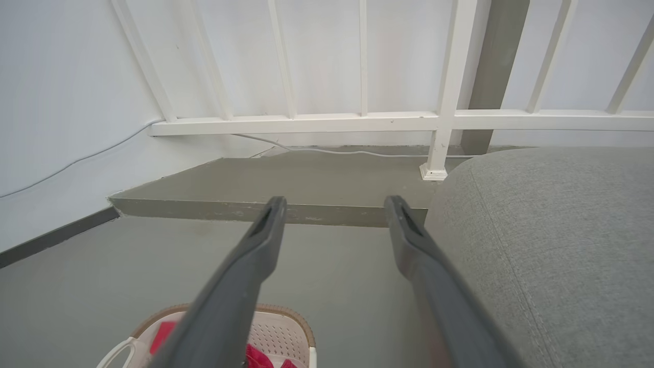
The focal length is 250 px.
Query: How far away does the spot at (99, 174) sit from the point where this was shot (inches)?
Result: 28.5
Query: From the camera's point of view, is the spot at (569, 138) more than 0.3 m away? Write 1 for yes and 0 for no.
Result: 1
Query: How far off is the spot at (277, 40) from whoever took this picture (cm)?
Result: 57.6
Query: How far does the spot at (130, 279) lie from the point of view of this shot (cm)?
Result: 60.1
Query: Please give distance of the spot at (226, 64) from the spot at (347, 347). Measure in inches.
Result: 32.9
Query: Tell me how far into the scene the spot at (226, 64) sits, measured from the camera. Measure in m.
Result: 0.793
